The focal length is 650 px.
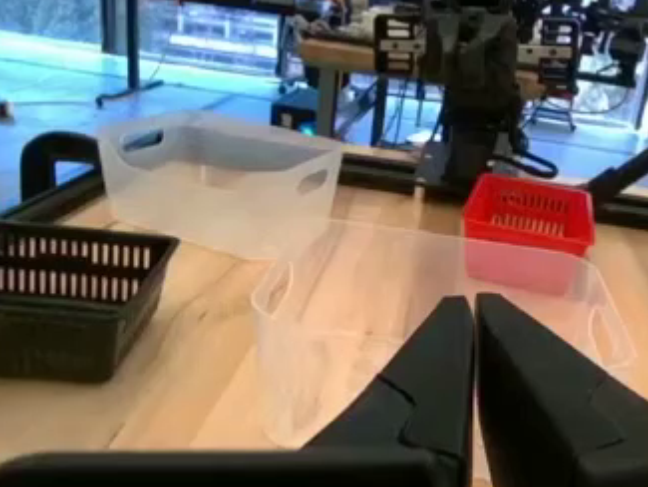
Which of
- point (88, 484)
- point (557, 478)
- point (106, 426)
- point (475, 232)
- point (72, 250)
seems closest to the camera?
point (88, 484)

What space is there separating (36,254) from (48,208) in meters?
0.147

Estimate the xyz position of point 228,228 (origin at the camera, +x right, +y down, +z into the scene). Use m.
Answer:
(-0.083, -0.014, 0.591)

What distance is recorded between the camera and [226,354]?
0.427 m

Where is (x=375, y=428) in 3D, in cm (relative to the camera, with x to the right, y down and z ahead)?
(0.5, 1.8, 6.4)

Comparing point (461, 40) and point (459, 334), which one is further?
point (461, 40)

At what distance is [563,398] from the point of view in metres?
0.067

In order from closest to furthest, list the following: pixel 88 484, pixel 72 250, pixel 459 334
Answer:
pixel 88 484 → pixel 459 334 → pixel 72 250

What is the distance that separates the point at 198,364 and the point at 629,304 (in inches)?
14.13

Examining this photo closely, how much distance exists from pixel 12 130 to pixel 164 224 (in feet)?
11.016

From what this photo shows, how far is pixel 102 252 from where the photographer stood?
458 millimetres

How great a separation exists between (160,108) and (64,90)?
28.22 inches

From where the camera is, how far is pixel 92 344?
376 millimetres

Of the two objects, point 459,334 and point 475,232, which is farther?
point 475,232

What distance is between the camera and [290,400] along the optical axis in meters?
0.368

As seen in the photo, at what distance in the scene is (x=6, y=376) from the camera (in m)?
0.393

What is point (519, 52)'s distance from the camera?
1.798 ft

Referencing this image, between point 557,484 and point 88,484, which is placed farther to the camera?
point 557,484

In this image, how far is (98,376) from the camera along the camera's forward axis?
1.270 feet

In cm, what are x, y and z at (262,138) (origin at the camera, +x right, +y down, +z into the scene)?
(-6.3, -11.2, 69.8)

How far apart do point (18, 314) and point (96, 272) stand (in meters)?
0.096

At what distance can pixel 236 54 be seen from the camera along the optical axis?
4.552m

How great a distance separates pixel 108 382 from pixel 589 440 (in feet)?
1.219
